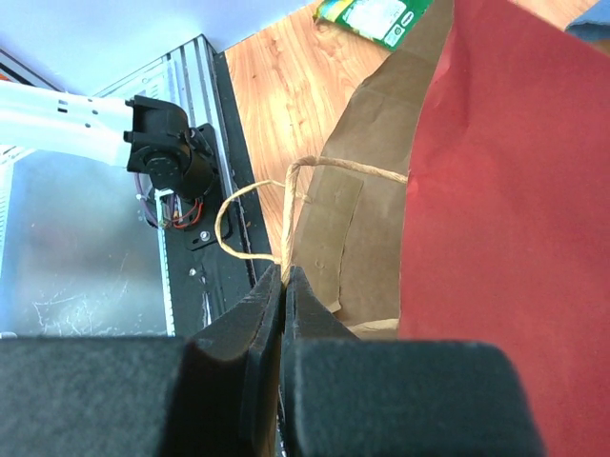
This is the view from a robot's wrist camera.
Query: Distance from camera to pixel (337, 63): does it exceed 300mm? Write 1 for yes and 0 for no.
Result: 1
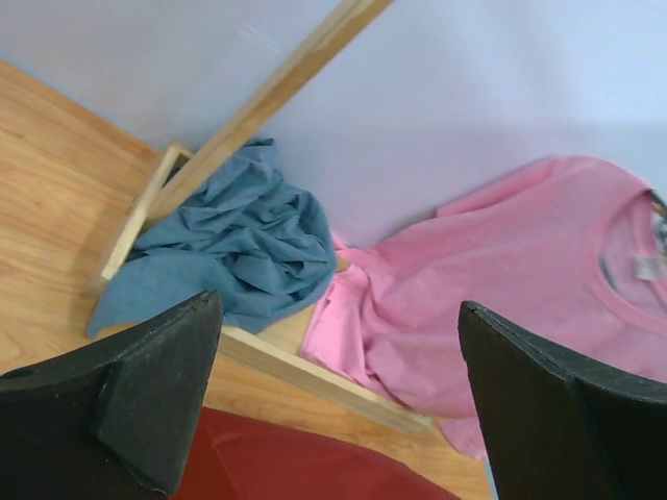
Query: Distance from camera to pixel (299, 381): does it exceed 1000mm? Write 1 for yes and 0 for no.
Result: 0
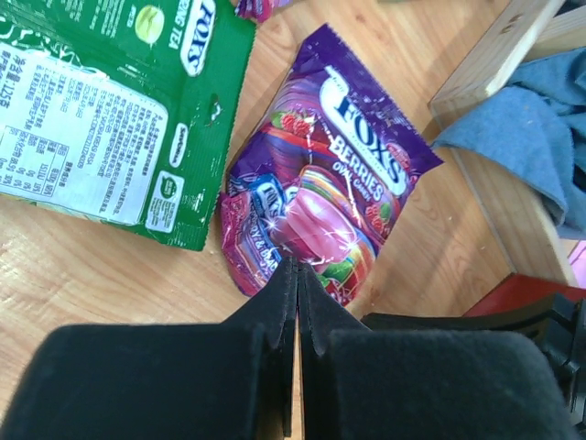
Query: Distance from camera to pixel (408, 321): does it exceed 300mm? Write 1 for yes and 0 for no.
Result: 0
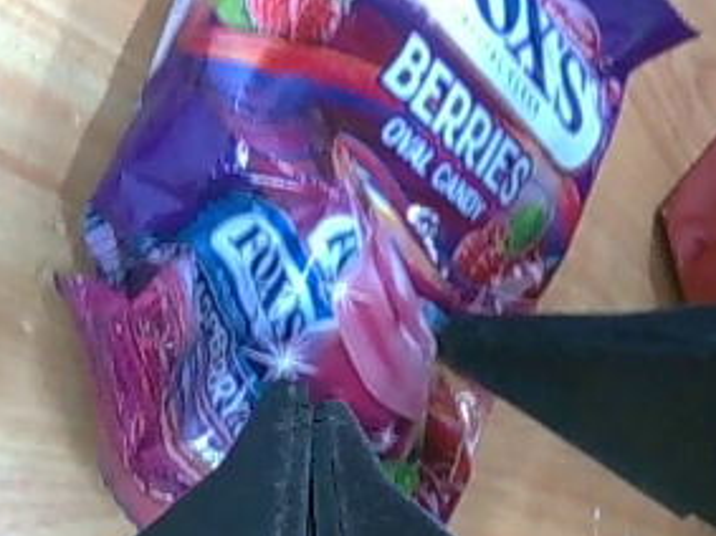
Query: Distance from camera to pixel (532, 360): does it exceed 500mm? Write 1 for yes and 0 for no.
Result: 0
